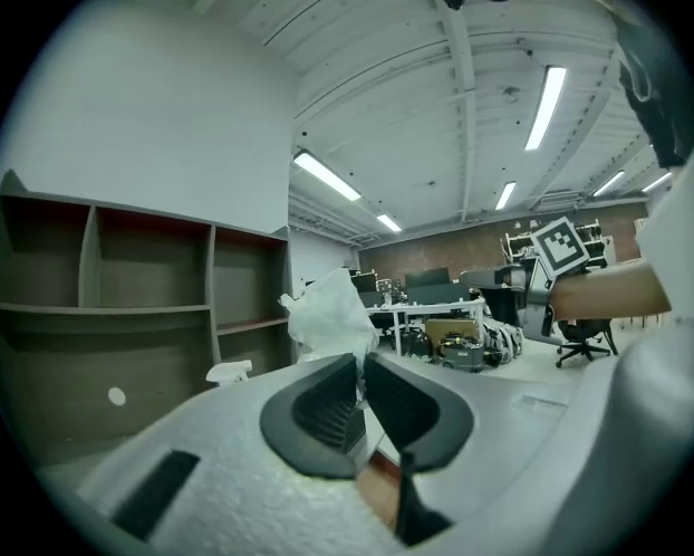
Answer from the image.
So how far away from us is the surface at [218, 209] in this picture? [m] Estimated at 0.478 meters.
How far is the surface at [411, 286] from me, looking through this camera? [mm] Depth: 2315 millimeters.
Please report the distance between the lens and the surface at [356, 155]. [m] Looks like 2.017 meters.
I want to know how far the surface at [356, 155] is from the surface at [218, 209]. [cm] It's about 219.5 centimeters.
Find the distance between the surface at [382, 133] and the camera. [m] Close to 1.631 meters.
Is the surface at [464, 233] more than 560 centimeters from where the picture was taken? no
